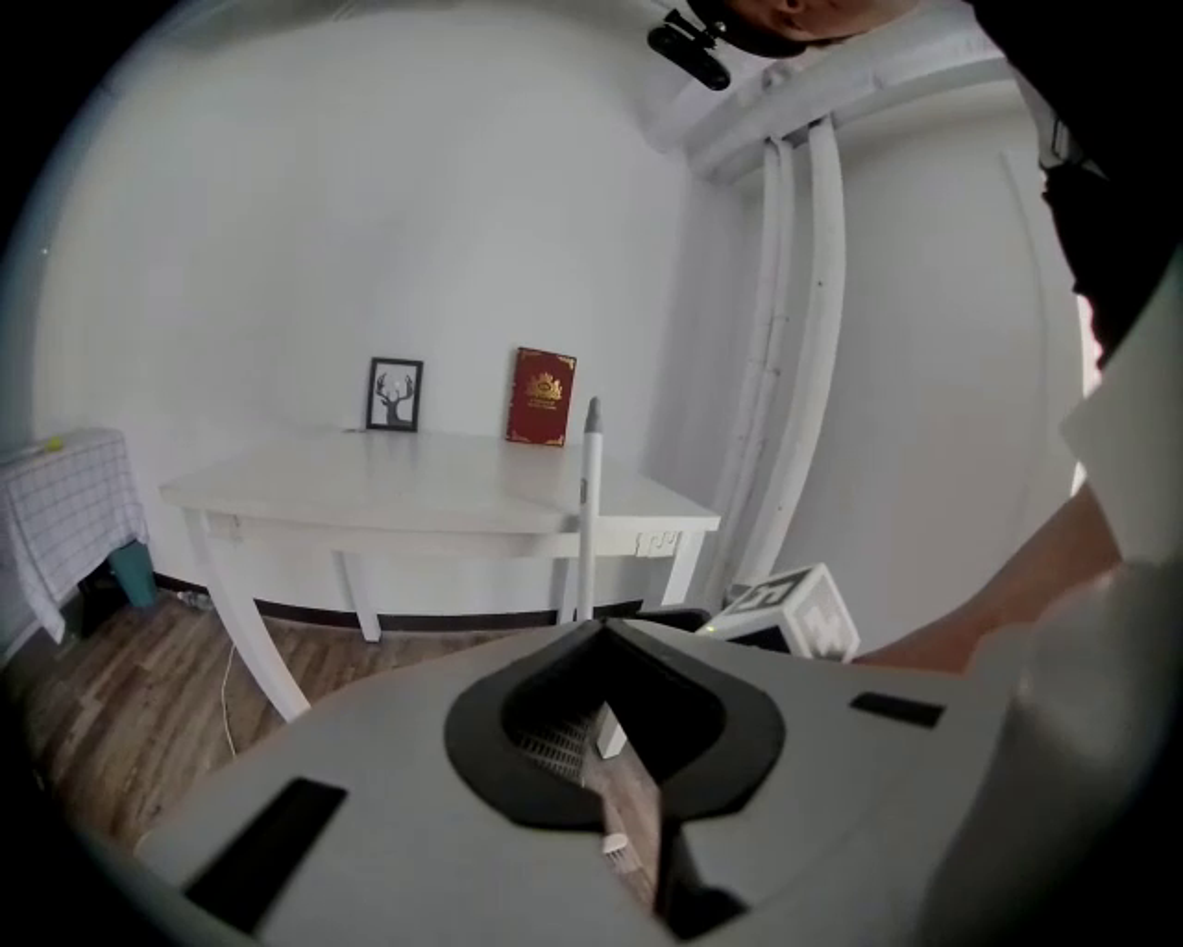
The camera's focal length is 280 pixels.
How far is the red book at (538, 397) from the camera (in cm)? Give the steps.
Real size ≈ 17.3 cm
Edges: (511, 394), (570, 402)
Size in the image = √((570 - 511)² + (402 - 394)²) = 60 px
Distance = focal length · real size / size in the image = 280 · 17.3 / 60 = 80.7 cm
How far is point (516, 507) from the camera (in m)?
0.32
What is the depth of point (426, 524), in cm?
26.7
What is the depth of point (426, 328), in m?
0.65
